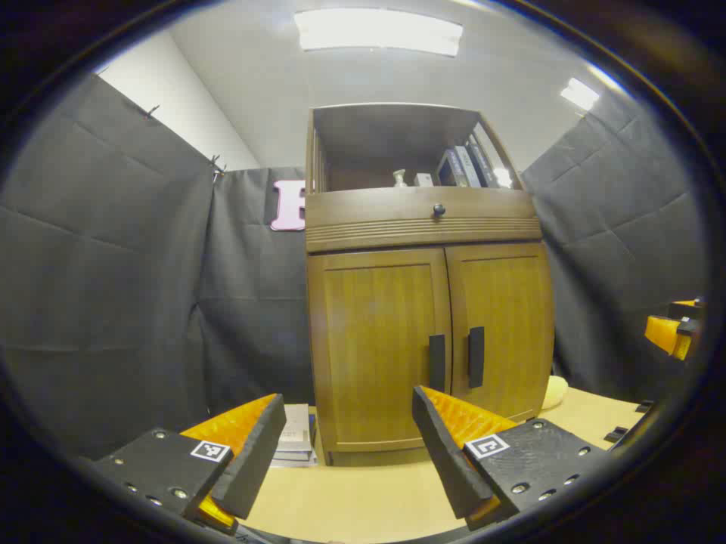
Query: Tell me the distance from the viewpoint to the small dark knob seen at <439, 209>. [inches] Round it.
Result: The depth is 20 in.
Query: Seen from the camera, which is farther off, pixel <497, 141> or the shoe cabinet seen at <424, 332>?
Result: The more distant is pixel <497, 141>.
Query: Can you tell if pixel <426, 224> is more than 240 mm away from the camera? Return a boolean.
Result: True
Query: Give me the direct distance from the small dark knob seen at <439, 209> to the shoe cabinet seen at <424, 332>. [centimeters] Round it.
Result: Close to 31 cm.
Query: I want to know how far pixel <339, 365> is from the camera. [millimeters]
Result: I'd estimate 474 mm.
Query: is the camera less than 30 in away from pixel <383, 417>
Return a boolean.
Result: True
